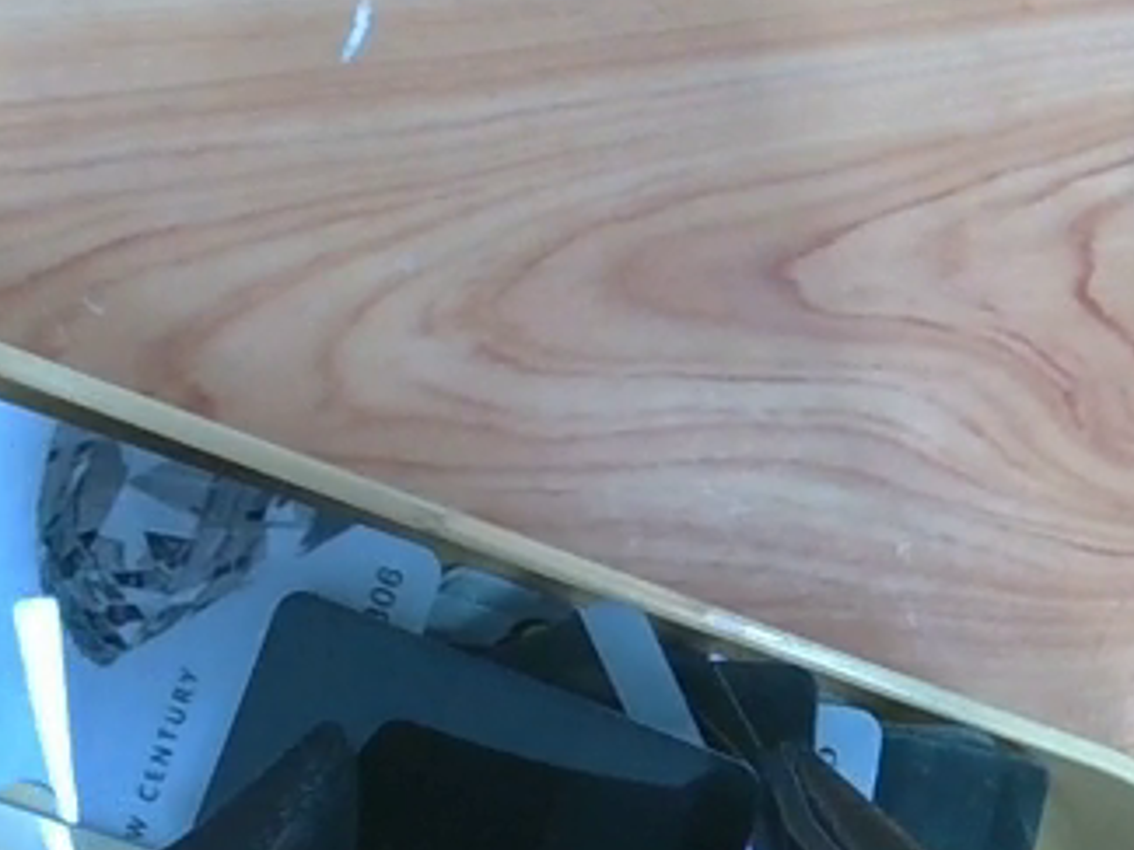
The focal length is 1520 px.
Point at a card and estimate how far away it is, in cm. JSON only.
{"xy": [85, 568], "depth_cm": 15.1}
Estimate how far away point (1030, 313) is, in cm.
19.1
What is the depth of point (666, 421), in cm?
18.2
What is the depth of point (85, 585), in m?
0.152
